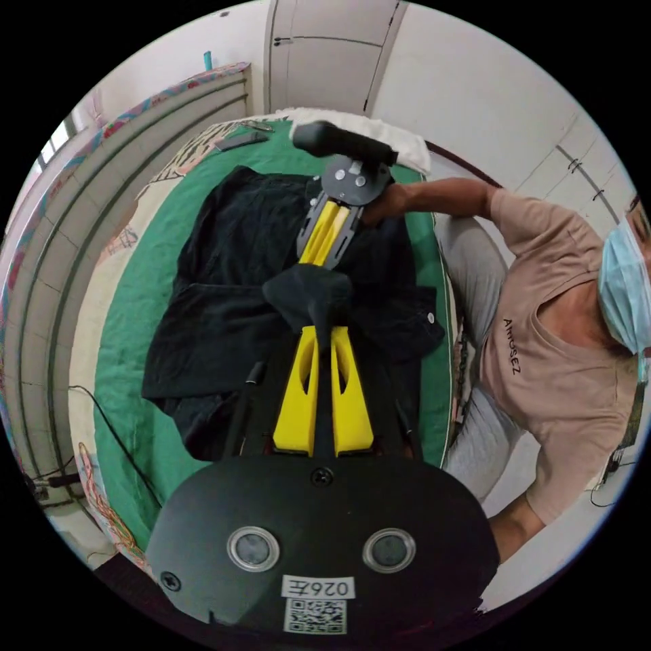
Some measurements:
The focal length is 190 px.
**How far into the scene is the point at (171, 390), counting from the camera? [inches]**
7.2 in.

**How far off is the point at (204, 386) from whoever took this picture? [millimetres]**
194 mm.

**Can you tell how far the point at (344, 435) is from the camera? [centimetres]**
6.4 cm.

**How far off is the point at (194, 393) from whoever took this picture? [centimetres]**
19.1 cm.

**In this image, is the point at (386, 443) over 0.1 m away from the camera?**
No.

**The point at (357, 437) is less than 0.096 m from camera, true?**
Yes.

